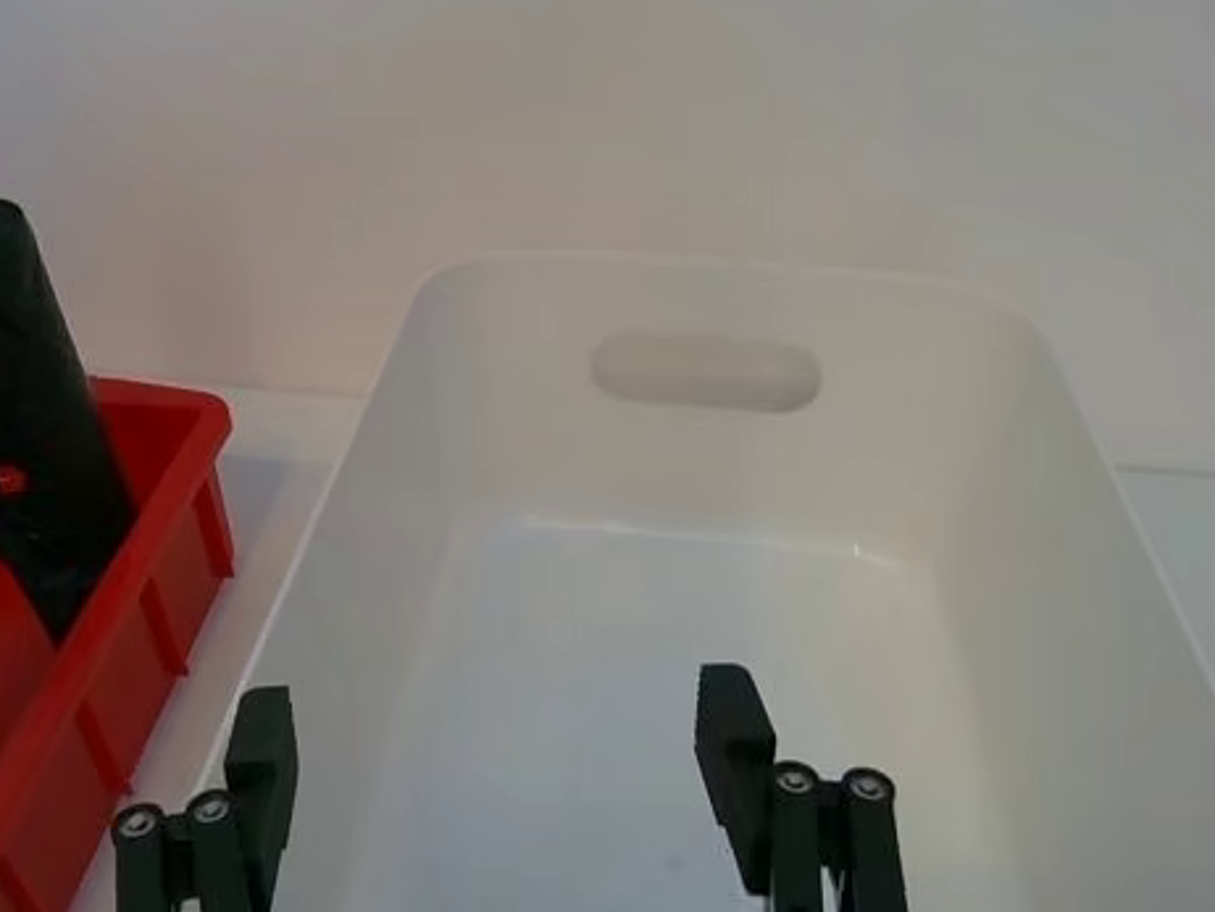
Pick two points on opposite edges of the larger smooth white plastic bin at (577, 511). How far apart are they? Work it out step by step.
True size ~ 19.6 cm
Opposite edges: (282, 603), (1198, 665)
Size in pixels = sqrt((1198 - 282)**2 + (665 - 603)**2) = 918 px
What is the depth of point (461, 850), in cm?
30.4
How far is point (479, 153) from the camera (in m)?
0.399
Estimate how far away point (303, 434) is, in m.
0.468
